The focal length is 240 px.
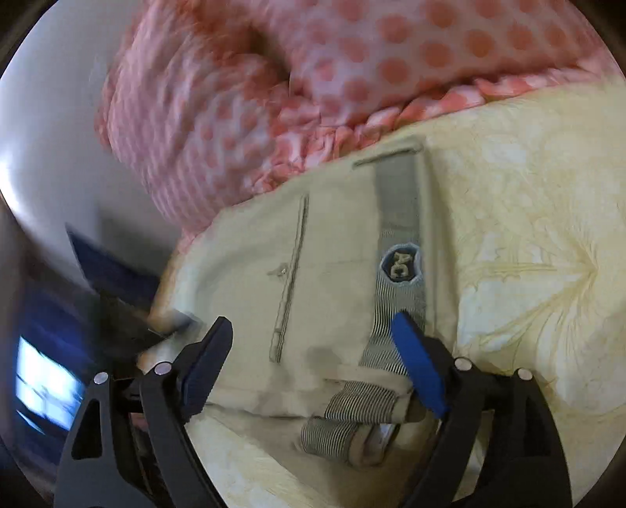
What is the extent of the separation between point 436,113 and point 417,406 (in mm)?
214

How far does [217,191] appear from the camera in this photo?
1.214 feet

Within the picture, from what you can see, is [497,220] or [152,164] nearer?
[497,220]

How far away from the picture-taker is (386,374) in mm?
93

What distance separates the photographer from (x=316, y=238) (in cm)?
16.5

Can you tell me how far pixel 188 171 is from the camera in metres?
0.361

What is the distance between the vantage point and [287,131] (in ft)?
0.920

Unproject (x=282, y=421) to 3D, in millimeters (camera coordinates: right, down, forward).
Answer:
(-19, 102, 123)

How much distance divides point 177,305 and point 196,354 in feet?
1.398

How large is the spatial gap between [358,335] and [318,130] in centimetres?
24.4

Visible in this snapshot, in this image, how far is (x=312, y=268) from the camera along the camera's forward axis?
158 millimetres

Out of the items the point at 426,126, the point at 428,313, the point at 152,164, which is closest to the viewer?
the point at 428,313

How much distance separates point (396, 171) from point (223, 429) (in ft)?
0.788

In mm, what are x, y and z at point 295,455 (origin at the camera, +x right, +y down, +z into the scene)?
(-9, 115, 103)

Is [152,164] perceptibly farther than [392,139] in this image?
Yes

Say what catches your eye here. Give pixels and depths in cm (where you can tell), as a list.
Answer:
- pants (333, 242): 15.1 cm
- lit screen (43, 387)
- grey striped waistband (395, 203): 12.5 cm

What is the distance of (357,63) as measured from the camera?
0.167 meters

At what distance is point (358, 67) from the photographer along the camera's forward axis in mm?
169
